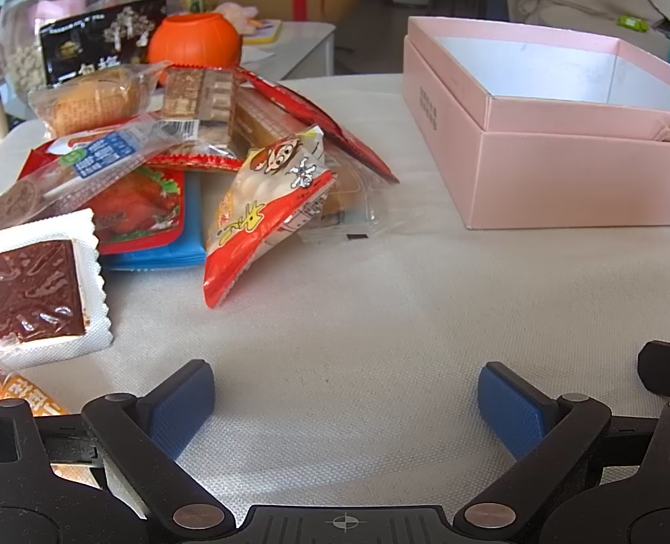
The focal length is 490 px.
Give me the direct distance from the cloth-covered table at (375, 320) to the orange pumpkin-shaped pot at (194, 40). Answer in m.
0.645
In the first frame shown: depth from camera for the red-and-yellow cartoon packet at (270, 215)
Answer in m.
0.181
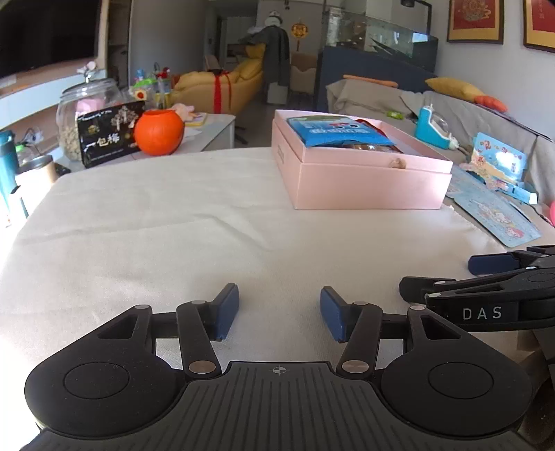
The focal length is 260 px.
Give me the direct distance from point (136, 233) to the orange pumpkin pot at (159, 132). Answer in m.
0.530
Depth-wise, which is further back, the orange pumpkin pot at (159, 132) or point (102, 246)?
orange pumpkin pot at (159, 132)
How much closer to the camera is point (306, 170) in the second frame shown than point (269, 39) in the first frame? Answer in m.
0.791
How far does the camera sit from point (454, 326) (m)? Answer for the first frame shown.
0.178
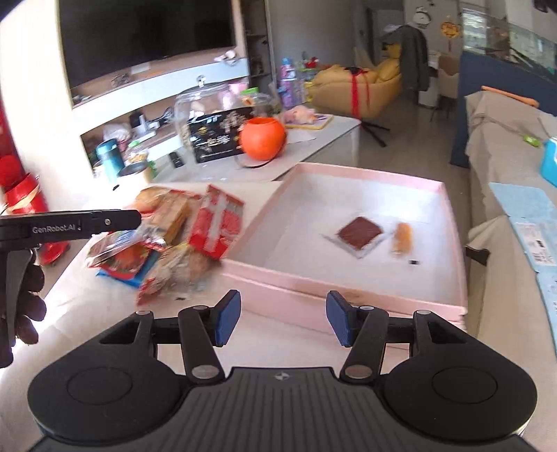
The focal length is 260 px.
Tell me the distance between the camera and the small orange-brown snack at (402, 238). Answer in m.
0.282
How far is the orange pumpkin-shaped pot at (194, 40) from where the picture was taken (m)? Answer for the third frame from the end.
0.663
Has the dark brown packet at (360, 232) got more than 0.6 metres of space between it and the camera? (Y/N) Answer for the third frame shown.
N.
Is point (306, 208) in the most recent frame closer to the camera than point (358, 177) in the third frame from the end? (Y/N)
N.
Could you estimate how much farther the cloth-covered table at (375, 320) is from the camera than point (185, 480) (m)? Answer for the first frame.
0.111
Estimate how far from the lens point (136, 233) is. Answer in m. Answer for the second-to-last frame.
0.205
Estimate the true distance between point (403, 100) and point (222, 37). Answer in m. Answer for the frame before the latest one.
5.327
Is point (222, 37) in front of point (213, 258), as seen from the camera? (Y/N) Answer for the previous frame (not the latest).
N.
